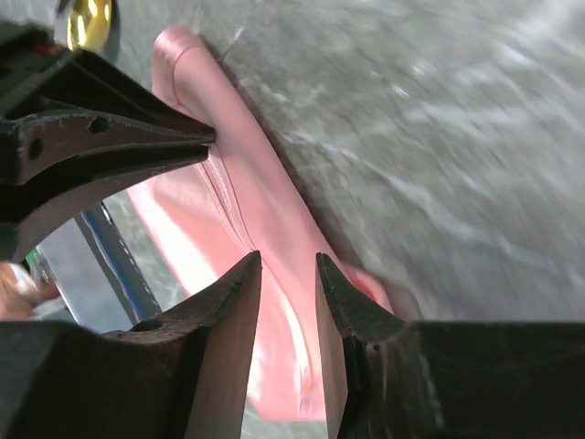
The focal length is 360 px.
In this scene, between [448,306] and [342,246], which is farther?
[342,246]

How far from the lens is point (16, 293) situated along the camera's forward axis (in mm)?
958

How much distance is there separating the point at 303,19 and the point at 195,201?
0.15 meters

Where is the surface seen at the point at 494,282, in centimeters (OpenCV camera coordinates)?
(7.6, 2.5, 14.0)

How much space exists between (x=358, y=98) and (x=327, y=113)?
18 millimetres

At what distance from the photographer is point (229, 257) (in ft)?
0.84

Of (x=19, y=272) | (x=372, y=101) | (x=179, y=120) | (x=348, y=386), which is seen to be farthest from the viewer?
(x=19, y=272)

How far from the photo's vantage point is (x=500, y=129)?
120 millimetres

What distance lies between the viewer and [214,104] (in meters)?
0.20

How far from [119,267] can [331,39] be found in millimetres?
409

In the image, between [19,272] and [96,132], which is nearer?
[96,132]

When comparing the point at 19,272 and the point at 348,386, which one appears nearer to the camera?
the point at 348,386

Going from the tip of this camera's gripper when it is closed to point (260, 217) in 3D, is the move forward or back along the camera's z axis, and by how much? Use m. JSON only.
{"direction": "forward", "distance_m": 0.059}

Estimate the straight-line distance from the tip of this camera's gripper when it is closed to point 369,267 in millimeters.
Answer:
51

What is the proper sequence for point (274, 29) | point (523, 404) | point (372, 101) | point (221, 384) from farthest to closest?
point (274, 29) > point (372, 101) > point (221, 384) > point (523, 404)

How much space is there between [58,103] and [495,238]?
0.18m

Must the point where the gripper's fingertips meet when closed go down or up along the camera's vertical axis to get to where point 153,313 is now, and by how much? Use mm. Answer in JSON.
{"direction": "down", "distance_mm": 97}

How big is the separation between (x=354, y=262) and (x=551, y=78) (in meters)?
0.11

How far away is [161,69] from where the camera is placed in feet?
0.68

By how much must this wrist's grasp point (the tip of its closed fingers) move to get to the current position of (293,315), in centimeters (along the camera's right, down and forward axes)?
(0.2, 4.2, 7.1)

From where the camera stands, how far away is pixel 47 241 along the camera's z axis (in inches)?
28.61

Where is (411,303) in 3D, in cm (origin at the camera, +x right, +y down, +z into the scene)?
(5.3, 4.1, 17.0)

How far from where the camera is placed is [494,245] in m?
0.14

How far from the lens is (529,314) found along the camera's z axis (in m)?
0.13

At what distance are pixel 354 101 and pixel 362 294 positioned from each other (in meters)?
0.09

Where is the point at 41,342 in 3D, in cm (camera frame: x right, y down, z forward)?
(-2.4, 1.2, 3.3)

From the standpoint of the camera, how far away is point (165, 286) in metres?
0.37
